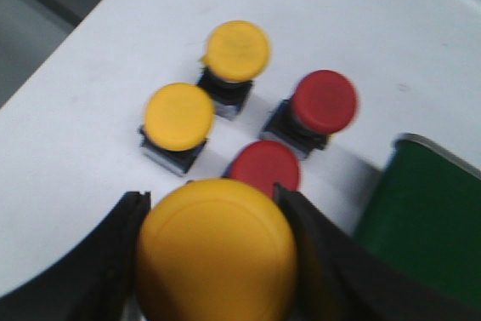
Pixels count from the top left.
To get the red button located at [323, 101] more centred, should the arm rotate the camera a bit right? yes
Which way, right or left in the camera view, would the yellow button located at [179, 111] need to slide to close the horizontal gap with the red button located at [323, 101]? right
